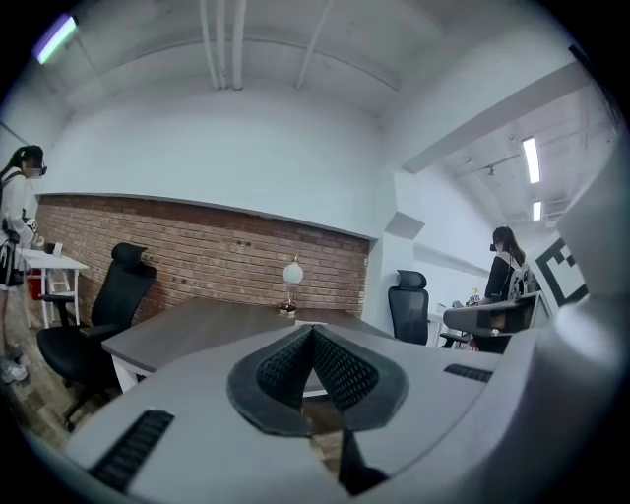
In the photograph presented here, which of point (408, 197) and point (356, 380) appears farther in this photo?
point (408, 197)

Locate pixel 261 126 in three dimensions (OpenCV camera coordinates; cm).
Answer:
(-42.5, -108.6, 100.0)

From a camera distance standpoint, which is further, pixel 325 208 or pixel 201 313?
pixel 325 208

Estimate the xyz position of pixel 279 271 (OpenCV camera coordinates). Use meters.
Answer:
(-0.247, 0.132, 1.114)

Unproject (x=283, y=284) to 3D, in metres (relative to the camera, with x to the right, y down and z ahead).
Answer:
(-0.218, 0.239, 1.117)

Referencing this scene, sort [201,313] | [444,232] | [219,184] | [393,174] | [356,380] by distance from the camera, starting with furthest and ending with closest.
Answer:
[444,232], [393,174], [219,184], [201,313], [356,380]

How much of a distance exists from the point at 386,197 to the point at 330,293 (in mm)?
969

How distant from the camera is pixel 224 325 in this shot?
610mm

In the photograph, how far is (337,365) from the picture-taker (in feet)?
0.250

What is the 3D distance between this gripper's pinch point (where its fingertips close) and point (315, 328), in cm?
1.2

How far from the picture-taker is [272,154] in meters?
1.015

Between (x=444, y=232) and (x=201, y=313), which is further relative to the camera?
(x=444, y=232)

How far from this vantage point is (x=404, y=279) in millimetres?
1058

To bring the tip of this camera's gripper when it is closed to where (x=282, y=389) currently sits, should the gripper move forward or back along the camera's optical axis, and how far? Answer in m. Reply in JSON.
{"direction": "back", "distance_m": 0.041}

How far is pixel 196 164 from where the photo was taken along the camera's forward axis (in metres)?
0.848

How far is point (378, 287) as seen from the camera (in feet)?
3.818

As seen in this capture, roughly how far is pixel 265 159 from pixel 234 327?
1.131 m

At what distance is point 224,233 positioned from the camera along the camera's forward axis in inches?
40.01

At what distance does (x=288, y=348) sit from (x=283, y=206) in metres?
1.035

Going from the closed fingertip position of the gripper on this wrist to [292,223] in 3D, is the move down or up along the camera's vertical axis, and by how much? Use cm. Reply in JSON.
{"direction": "up", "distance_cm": 29.3}

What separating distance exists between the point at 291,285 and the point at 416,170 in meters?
1.570

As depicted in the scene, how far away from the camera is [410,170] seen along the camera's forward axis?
1.167 m

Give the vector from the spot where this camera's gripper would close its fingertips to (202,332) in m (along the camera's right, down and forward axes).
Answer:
(-0.455, 0.269, 0.378)

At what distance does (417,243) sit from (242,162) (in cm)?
180.2

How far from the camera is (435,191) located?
1634mm

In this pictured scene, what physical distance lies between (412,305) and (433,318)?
2.331 ft

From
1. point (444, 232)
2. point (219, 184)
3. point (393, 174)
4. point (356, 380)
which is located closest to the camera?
point (356, 380)
